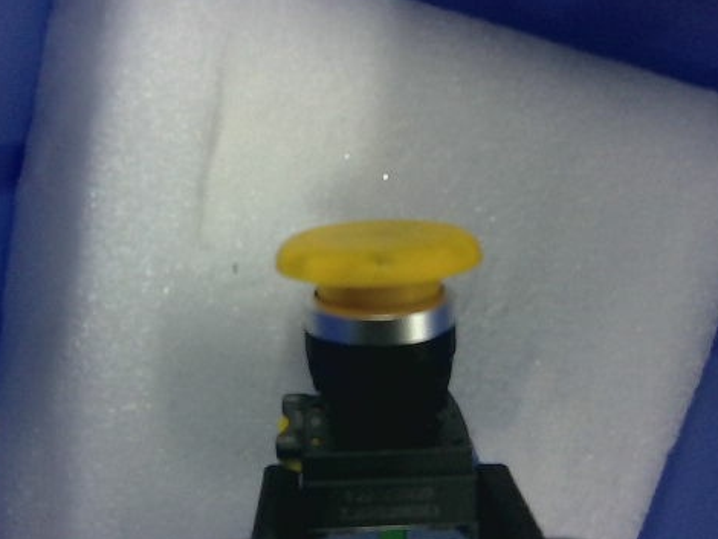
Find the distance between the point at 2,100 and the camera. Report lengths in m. approx. 0.139 m
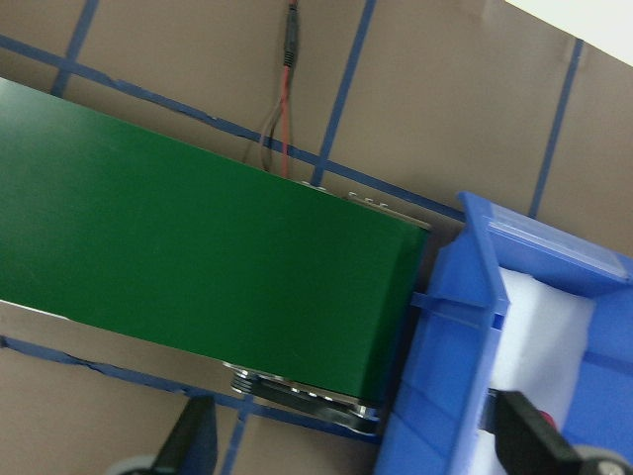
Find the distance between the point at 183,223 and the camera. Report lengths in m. approx. 0.352 m
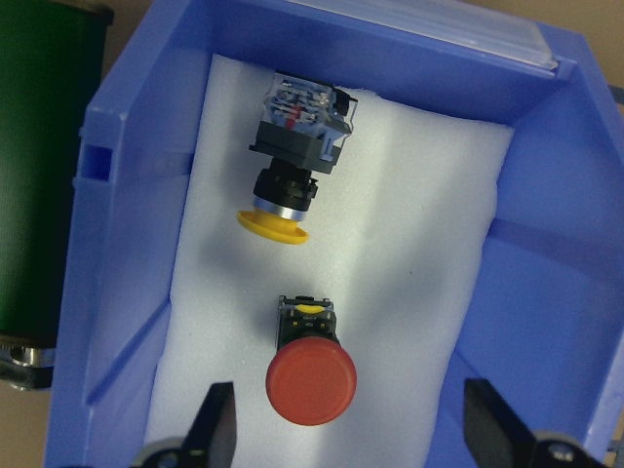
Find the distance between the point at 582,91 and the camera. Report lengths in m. approx. 0.209 m
